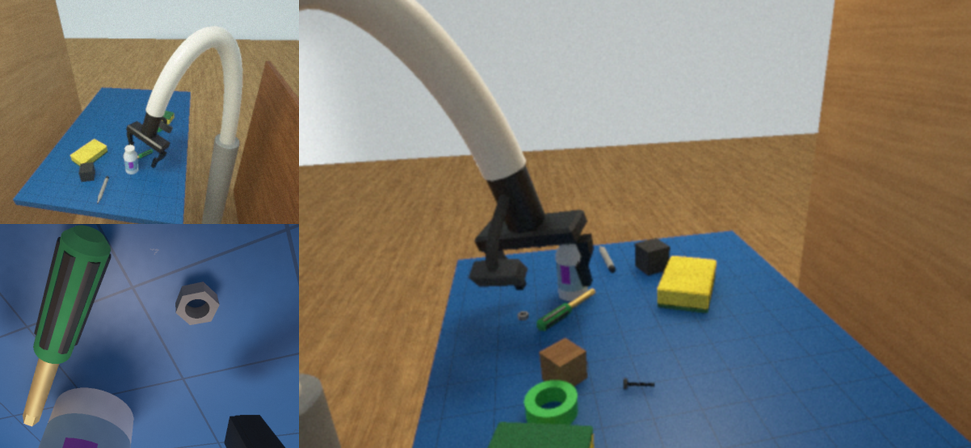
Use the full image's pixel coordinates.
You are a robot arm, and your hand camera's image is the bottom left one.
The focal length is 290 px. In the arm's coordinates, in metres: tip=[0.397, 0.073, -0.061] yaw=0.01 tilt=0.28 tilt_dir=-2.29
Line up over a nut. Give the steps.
Nut: at (196, 312)
Where the gripper would land: (117, 369)
Error right in the picture ≈ 0.029 m
Error up in the picture ≈ 0.039 m
Picture right, in the arm's axes = (cos(yaw), sin(yaw)) = (cos(0.01), sin(0.01)) = (1.000, 0.010)
Picture up, in the arm's axes = (-sin(yaw), cos(yaw)) = (-0.010, 1.000)
Move = error right × picture right + error up × picture up = 0.029 × (1.000, 0.010) + 0.039 × (-0.010, 1.000) = (0.029, 0.039) m
New position = tip + move = (0.397, 0.073) + (0.029, 0.039) = (0.426, 0.112) m
Distance to move = √(0.029² + 0.039²) = 0.049 m
Lined up before moving (within 0.02 m)? 0.049 ≥ 0.02, so no
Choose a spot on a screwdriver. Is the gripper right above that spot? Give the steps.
Screwdriver: at (65, 307)
Where the gripper would land: (117, 369)
Error right in the picture ≈ -0.016 m
Error up in the picture ≈ 0.045 m
Picture right, in the arm's axes = (cos(yaw), sin(yaw)) = (cos(0.01), sin(0.01)) = (1.000, 0.010)
Picture up, in the arm's axes = (-sin(yaw), cos(yaw)) = (-0.010, 1.000)
Move = error right × picture right + error up × picture up = -0.016 × (1.000, 0.010) + 0.045 × (-0.010, 1.000) = (-0.016, 0.045) m
New position = tip + move = (0.397, 0.073) + (-0.016, 0.045) = (0.381, 0.118) m
Distance to move = √((-0.016)² + 0.045²) = 0.048 m
Lined up (within 0.02 m)? 0.048 ≥ 0.02, so no
